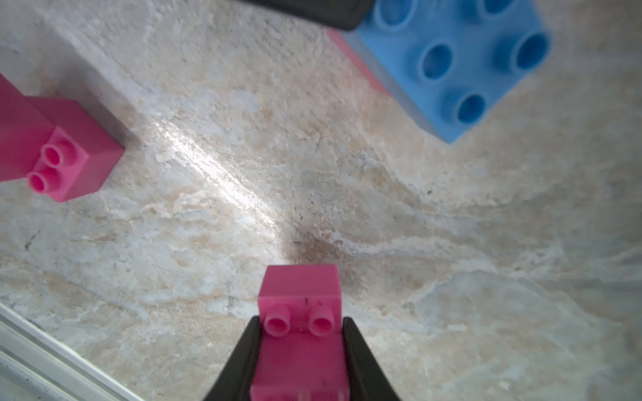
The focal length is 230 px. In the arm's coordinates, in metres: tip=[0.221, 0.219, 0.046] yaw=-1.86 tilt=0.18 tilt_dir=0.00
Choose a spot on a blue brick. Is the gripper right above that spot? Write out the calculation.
Blue brick: pixel (449, 53)
Spot straight below the gripper: (308, 329)
Offset right in the picture ≈ 0.035 m
Offset up in the picture ≈ 0.092 m
Picture right, in the arm's axes = (cos(yaw), sin(yaw)) = (cos(-1.86), sin(-1.86)) = (-0.285, -0.958)
Picture up, in the arm's axes = (-sin(yaw), cos(yaw)) = (0.958, -0.285)
Move = offset right × picture right + offset up × picture up = 0.035 × (-0.285, -0.958) + 0.092 × (0.958, -0.285) = (0.078, -0.060) m
Goal = tip + move = (0.221, 0.219) + (0.078, -0.060) = (0.299, 0.159) m
Length of the move = √(0.078² + (-0.060)²) = 0.098 m
Lined up (within 0.02 m)? 0.098 ≥ 0.02, so no
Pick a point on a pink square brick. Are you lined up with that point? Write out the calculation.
Pink square brick: pixel (299, 294)
Spot straight below the gripper: (308, 329)
Offset right in the picture ≈ -0.003 m
Offset up in the picture ≈ 0.020 m
Picture right, in the arm's axes = (cos(yaw), sin(yaw)) = (cos(-1.86), sin(-1.86)) = (-0.285, -0.958)
Picture up, in the arm's axes = (-sin(yaw), cos(yaw)) = (0.958, -0.285)
Move = offset right × picture right + offset up × picture up = -0.003 × (-0.285, -0.958) + 0.020 × (0.958, -0.285) = (0.020, -0.003) m
Goal = tip + move = (0.221, 0.219) + (0.020, -0.003) = (0.241, 0.216) m
Length of the move = √(0.020² + (-0.003)²) = 0.02022 m
Lined up (within 0.02 m)? 0.02022 ≥ 0.02, so no
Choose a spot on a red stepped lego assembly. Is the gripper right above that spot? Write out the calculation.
Red stepped lego assembly: pixel (59, 151)
Spot straight below the gripper: (308, 329)
Offset right in the picture ≈ -0.103 m
Offset up in the picture ≈ 0.067 m
Picture right, in the arm's axes = (cos(yaw), sin(yaw)) = (cos(-1.86), sin(-1.86)) = (-0.285, -0.958)
Picture up, in the arm's axes = (-sin(yaw), cos(yaw)) = (0.958, -0.285)
Move = offset right × picture right + offset up × picture up = -0.103 × (-0.285, -0.958) + 0.067 × (0.958, -0.285) = (0.094, 0.080) m
Goal = tip + move = (0.221, 0.219) + (0.094, 0.080) = (0.315, 0.299) m
Length of the move = √(0.094² + 0.080²) = 0.123 m
Lined up (within 0.02 m)? 0.123 ≥ 0.02, so no
